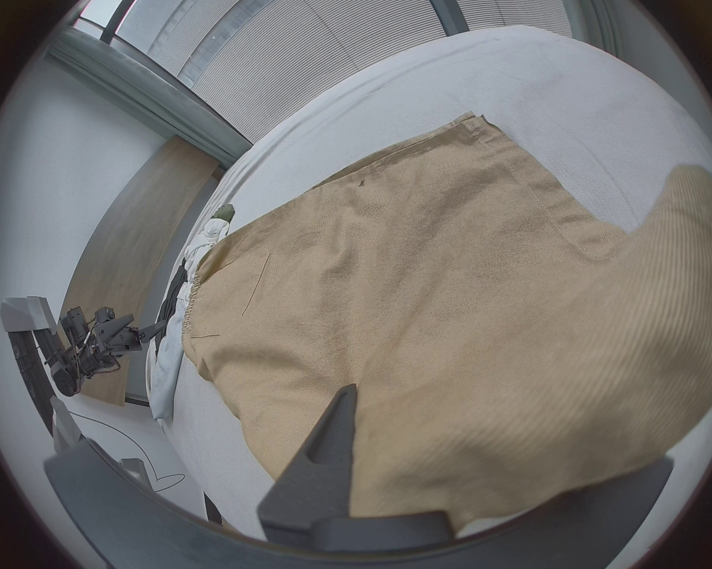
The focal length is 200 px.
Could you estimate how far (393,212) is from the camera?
0.445 ft

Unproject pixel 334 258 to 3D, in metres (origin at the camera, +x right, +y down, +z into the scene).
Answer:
(-0.015, -0.018, 0.139)

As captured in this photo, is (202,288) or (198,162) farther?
(198,162)

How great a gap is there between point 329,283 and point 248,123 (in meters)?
1.445

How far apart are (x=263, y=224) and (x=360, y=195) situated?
0.421 ft

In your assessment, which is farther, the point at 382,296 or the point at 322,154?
the point at 322,154

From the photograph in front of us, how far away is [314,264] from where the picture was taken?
0.148m

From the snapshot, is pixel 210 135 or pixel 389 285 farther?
pixel 210 135

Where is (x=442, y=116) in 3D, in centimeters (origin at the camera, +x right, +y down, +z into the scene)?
(9.9, -19.5, 17.2)

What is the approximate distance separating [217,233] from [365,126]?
0.410m

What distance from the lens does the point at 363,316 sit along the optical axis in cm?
11.5

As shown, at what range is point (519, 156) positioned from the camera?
9.6 cm

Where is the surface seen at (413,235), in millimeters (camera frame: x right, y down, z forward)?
(36, -31, 119)

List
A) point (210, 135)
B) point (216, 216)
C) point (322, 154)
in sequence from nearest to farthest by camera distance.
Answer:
point (322, 154) < point (216, 216) < point (210, 135)

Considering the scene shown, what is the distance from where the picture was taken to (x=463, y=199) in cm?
10.9

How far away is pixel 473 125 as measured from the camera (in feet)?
0.407

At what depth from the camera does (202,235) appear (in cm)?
41.4

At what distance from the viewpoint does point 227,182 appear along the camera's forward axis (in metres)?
0.811

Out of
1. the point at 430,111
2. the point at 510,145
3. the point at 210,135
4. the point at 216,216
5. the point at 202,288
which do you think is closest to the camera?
the point at 510,145

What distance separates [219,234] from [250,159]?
54.1cm

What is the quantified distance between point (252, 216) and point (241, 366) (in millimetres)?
315

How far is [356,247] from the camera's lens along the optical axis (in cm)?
13.9

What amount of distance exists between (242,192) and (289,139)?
7.96 inches
